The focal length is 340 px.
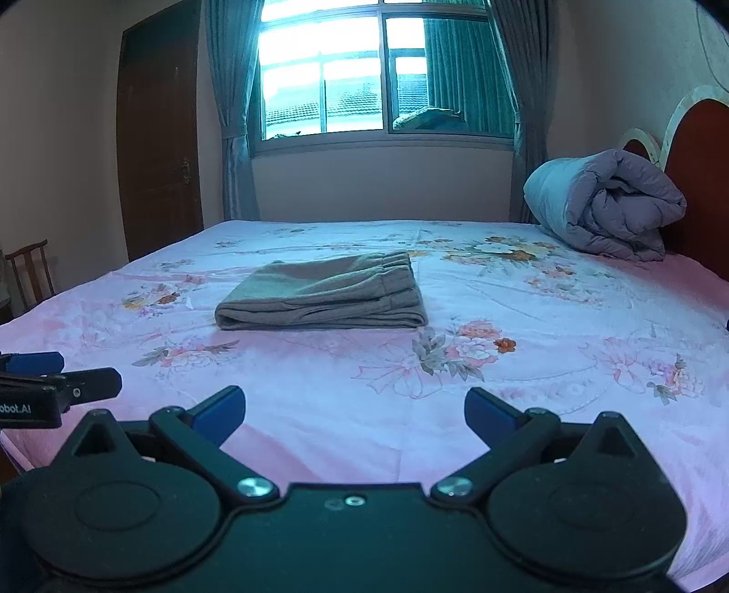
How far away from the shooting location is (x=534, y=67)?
124.0 centimetres

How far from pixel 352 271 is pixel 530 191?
957 mm

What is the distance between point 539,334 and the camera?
392 mm

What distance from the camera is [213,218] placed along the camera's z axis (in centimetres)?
187.8

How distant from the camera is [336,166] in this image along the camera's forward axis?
5.586ft

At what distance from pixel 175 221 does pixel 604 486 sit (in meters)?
2.341

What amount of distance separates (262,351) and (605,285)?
64.4cm

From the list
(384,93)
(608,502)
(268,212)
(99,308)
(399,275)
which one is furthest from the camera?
(268,212)

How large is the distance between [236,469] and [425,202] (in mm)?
1789

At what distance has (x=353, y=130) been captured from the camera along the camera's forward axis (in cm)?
164.5

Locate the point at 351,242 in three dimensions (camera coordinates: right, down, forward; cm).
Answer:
(-2.2, -19.0, 89.7)

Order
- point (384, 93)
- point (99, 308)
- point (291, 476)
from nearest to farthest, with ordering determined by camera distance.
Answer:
point (291, 476)
point (99, 308)
point (384, 93)

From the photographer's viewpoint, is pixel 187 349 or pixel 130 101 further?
pixel 130 101

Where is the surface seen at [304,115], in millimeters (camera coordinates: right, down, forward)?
(-324, -1173, 1744)

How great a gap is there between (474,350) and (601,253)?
74.5 centimetres

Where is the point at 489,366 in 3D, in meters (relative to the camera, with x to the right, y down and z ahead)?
(0.137, 0.055, 0.337)

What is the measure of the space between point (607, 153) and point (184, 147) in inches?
85.12

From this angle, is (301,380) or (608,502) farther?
(301,380)

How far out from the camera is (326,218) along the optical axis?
1.800 meters

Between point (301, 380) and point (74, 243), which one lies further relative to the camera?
point (74, 243)

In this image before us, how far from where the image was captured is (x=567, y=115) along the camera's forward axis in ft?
4.478

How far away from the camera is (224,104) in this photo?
1.500 metres

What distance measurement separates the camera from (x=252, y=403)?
295mm
